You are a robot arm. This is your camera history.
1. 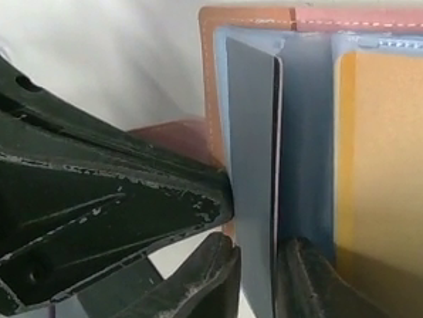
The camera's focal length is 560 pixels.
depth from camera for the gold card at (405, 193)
The gold card at (405, 193) lies at roughly 11.7 cm from the camera.
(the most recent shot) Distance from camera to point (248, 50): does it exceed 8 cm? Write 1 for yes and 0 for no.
1
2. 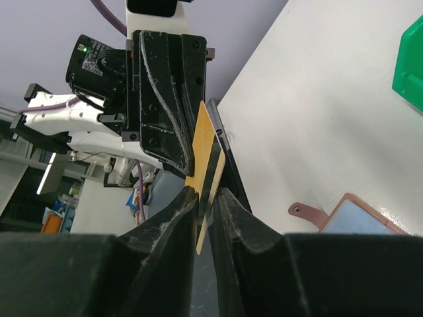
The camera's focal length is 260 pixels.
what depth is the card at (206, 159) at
The camera's distance to the card at (206, 159) comes out to 13.9 cm.
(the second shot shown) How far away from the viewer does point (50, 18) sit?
Along the camera's viewing axis, point (50, 18) is 58.5 cm out.
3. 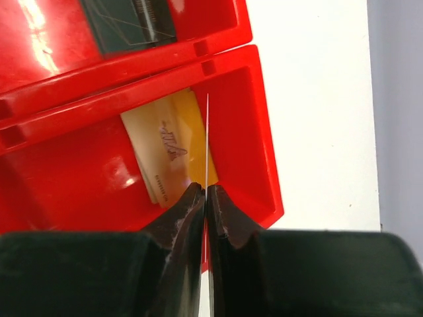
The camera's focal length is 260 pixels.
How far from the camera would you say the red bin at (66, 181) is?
The z-distance from the camera to the red bin at (66, 181) is 17.5 cm.
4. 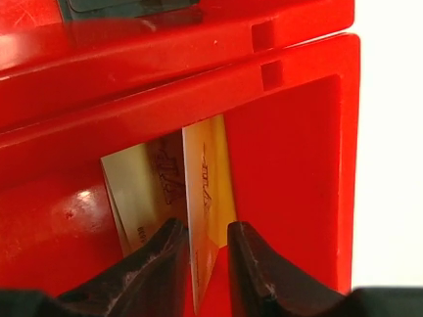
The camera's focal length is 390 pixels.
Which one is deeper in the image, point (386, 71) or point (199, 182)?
When point (199, 182) and point (386, 71) are compared by camera distance, the farther is point (386, 71).
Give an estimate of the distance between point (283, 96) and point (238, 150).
A string stretched from point (283, 96) to point (238, 150) would measure 4.6 cm.
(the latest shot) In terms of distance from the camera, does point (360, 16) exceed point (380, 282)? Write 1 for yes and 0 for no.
0
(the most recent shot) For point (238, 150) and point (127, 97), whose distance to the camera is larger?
Of point (238, 150) and point (127, 97), the more remote from the camera is point (238, 150).
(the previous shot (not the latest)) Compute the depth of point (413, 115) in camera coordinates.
The image puts point (413, 115) at a depth of 35.5 cm.
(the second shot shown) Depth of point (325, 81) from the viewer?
Along the camera's viewing axis, point (325, 81) is 41.6 cm out.
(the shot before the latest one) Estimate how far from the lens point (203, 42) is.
Seen from the camera, point (203, 42) lies at a depth of 12.5 cm.
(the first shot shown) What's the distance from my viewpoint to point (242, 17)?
From where the picture was taken, point (242, 17) is about 16.7 cm away.
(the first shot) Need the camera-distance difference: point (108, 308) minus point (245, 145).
Relative to point (245, 145), point (108, 308) is further back by 20.1 cm.
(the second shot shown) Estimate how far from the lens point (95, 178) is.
Point (95, 178) is at a depth of 235.5 cm.
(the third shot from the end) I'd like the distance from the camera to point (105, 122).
From the lens, point (105, 122) is about 35.3 cm away.
